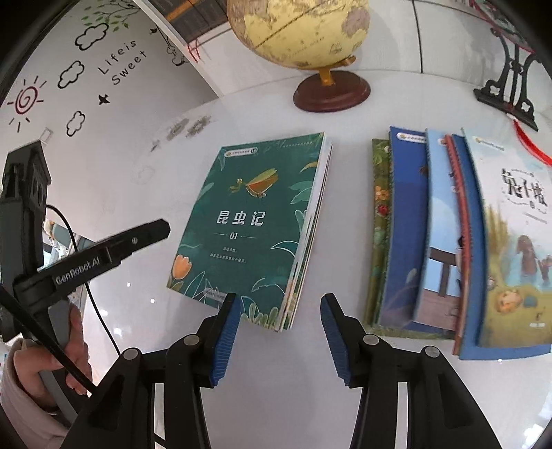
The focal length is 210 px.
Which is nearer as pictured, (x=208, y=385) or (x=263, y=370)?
(x=208, y=385)

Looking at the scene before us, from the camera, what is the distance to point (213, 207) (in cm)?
26.0

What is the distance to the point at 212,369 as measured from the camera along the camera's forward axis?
6.5 cm

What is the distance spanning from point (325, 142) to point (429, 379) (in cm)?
24.9

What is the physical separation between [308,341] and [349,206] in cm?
14.4

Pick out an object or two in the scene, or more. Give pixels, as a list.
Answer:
- rabbit (514, 241)

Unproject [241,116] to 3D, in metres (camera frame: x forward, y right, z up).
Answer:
(0.373, -0.077, 0.262)

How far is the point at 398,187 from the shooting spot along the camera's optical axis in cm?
18.2

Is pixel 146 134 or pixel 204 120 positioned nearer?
pixel 204 120

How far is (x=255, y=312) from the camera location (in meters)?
0.187

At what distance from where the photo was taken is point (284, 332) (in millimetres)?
198

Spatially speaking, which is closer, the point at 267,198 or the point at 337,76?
the point at 267,198

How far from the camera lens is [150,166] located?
47.6 centimetres

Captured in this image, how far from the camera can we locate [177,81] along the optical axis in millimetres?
1260

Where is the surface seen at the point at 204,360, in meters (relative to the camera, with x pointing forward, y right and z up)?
(0.068, -0.028, -0.044)

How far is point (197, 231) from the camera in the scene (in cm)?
25.7

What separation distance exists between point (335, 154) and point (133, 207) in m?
0.476

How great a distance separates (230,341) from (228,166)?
24.8 centimetres
